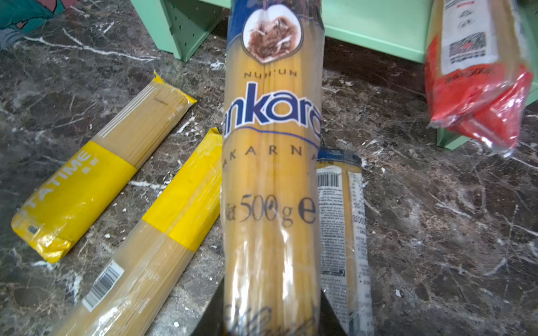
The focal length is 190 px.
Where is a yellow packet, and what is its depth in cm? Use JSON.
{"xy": [64, 207], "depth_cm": 22.4}
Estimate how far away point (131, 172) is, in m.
0.265
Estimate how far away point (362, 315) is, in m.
0.189
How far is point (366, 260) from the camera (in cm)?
21.4
